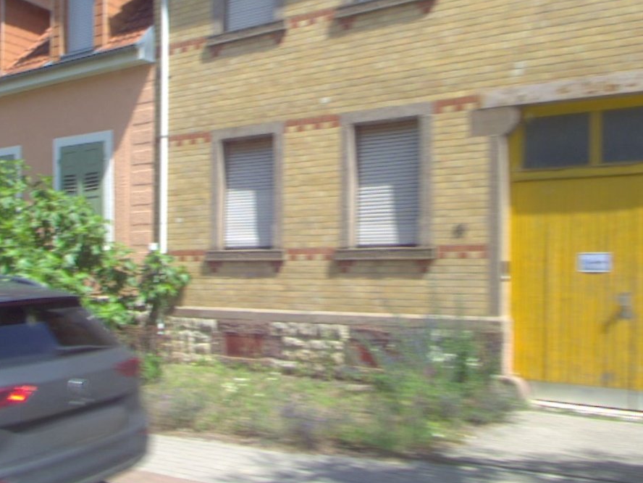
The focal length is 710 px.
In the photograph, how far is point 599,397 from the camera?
26.0ft

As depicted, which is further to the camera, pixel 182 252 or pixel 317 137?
pixel 182 252

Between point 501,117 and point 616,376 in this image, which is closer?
point 616,376

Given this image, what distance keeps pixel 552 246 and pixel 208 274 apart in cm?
466

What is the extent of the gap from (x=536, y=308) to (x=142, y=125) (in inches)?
249

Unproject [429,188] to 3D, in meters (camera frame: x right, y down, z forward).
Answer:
(1.27, -0.60, 8.72)

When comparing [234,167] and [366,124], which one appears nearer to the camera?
[366,124]

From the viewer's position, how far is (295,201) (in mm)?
9565

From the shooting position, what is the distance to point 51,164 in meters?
11.9

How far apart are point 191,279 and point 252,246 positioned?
1.09 metres

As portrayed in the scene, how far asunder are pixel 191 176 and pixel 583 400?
19.4 feet

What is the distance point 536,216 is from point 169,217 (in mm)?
5247

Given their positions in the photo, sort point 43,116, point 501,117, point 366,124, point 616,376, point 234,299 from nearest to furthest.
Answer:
point 616,376
point 501,117
point 366,124
point 234,299
point 43,116

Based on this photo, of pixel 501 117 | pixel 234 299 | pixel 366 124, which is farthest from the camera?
pixel 234 299

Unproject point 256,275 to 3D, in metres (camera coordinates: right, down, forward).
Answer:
(-0.92, 0.46, 9.83)

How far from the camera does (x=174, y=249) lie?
34.5ft

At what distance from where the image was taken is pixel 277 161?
31.9 feet

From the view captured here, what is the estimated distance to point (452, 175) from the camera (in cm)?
860

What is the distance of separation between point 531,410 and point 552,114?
10.4 ft

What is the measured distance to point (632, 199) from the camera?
788 centimetres

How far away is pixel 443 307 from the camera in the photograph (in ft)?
28.2

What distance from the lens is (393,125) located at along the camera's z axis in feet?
30.0

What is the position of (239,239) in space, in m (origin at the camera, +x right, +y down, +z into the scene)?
(-1.19, -0.02, 10.12)
